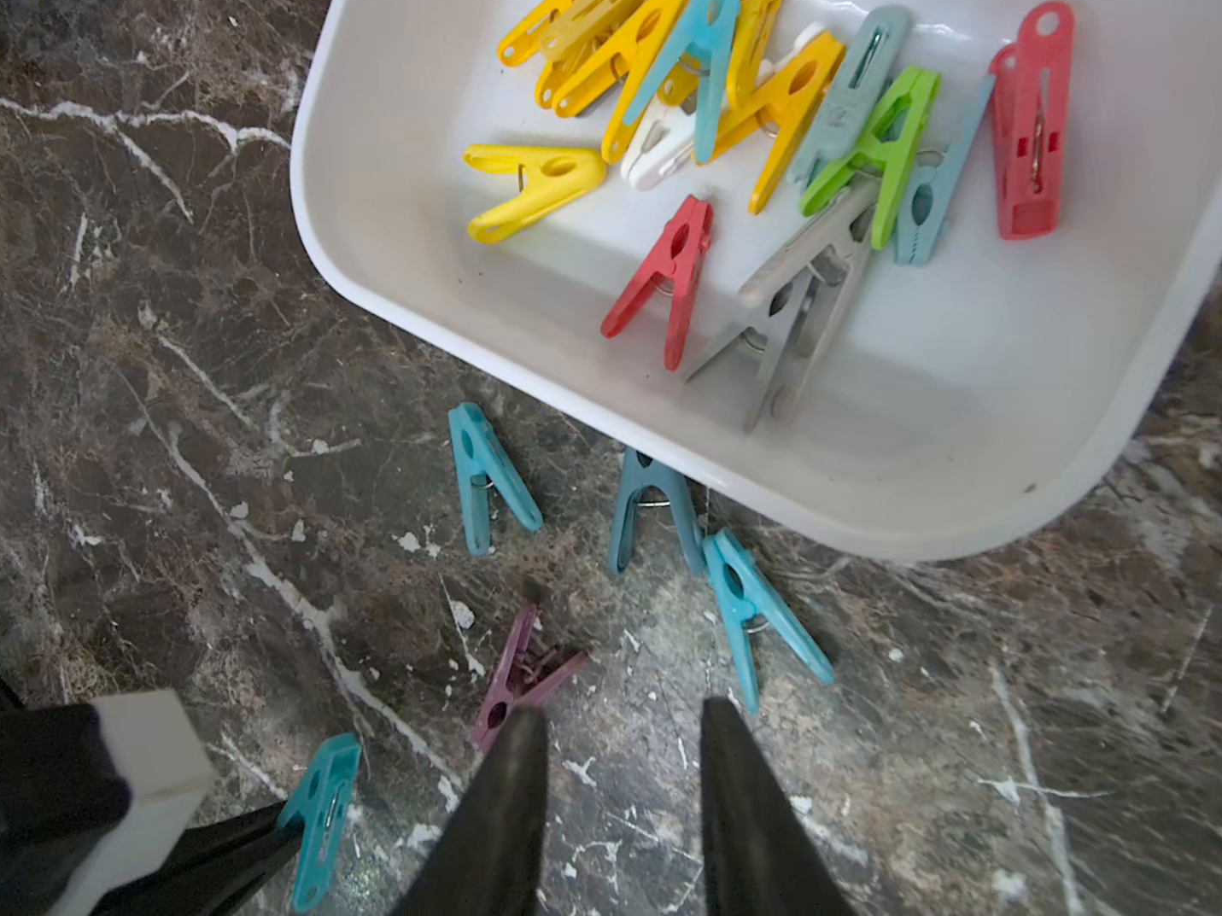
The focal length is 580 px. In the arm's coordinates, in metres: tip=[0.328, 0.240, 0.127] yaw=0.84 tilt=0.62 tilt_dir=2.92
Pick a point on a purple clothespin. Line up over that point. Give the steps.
Purple clothespin: pixel (520, 679)
Spot straight below the gripper: (723, 589)
Gap right in the picture ≈ -0.080 m
Gap up in the picture ≈ -0.041 m
Picture right, in the arm's axes = (cos(yaw), sin(yaw)) = (cos(0.84), sin(0.84)) = (0.667, 0.745)
Picture up, in the arm's axes = (-sin(yaw), cos(yaw)) = (-0.745, 0.667)
Move = gap right × picture right + gap up × picture up = -0.080 × (0.667, 0.745) + (-0.041) × (-0.745, 0.667) = (-0.023, -0.087) m
Target = tip + move = (0.328, 0.240) + (-0.023, -0.087) = (0.305, 0.153) m
Distance to move = √((-0.023)² + (-0.087)²) = 0.090 m
Lined up to begin with (within 0.02 m)? 0.090 ≥ 0.02, so no
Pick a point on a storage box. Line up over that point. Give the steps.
Storage box: pixel (371, 253)
Spot straight below the gripper: (723, 589)
Gap right in the picture ≈ -0.118 m
Gap up in the picture ≈ 0.106 m
Picture right, in the arm's axes = (cos(yaw), sin(yaw)) = (cos(0.84), sin(0.84)) = (0.667, 0.745)
Picture up, in the arm's axes = (-sin(yaw), cos(yaw)) = (-0.745, 0.667)
Move = gap right × picture right + gap up × picture up = -0.118 × (0.667, 0.745) + 0.106 × (-0.745, 0.667) = (-0.158, -0.017) m
Target = tip + move = (0.328, 0.240) + (-0.158, -0.017) = (0.170, 0.223) m
Distance to move = √((-0.158)² + (-0.017)²) = 0.159 m
Lined up to begin with (within 0.02 m)? 0.159 ≥ 0.02, so no
